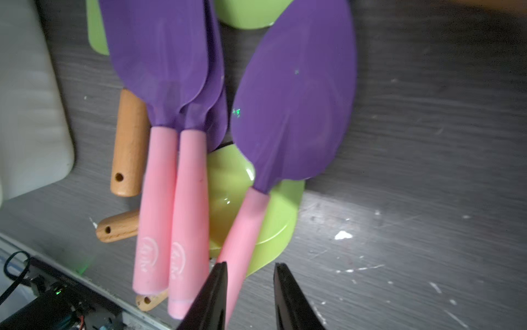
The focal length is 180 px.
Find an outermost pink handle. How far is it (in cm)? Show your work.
Position in the image: (152, 248)
Edges: (140, 209), (172, 212)
Apparent size = sqrt((172 - 140)^2 + (212 - 209)^2) = 32 px
Real size: about 2.1 cm
Depth = focal length * real size / apparent size = 180 * 2.1 / 32 = 11.8 cm
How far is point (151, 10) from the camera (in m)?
0.111
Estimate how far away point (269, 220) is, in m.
0.134
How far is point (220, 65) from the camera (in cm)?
11.0
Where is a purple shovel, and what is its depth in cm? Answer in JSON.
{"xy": [293, 100], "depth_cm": 10.5}
